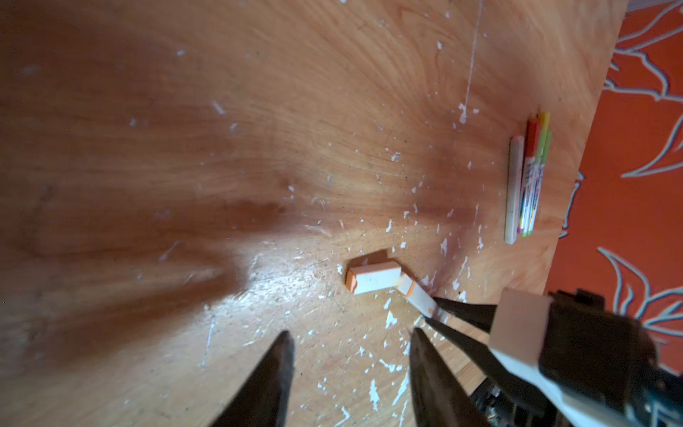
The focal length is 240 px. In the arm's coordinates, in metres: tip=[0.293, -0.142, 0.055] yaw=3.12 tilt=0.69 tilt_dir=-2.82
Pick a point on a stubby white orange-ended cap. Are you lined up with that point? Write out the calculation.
Stubby white orange-ended cap: at (375, 281)
Where the gripper would land if it went straight down: (293, 290)
Offset right in the image ≈ 0.055 m
Offset up in the image ≈ -0.012 m (as if seen from straight overhead; perspective puts the point's pixel above the landing spot)
Image right, in the arm's axes = (cos(yaw), sin(yaw)) = (cos(3.12), sin(3.12)) = (-1.000, 0.022)
Image up, in the arm's axes = (-sin(yaw), cos(yaw)) = (-0.022, -1.000)
Move = offset right × image right + offset up × image up = 0.055 × (-1.000, 0.022) + (-0.012) × (-0.022, -1.000) = (-0.055, 0.013) m
Target = tip + move = (0.293, -0.142) + (-0.055, 0.013) = (0.238, -0.129) m
Length of the move = √((-0.055)² + 0.013²) = 0.057 m
Lined up (within 0.02 m)? 0.057 ≥ 0.02, so no
